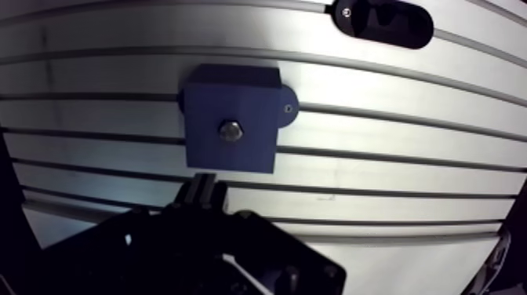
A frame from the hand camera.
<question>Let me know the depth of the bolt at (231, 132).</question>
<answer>approximately 23.2 cm</answer>
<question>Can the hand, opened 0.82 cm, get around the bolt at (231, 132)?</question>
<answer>no</answer>
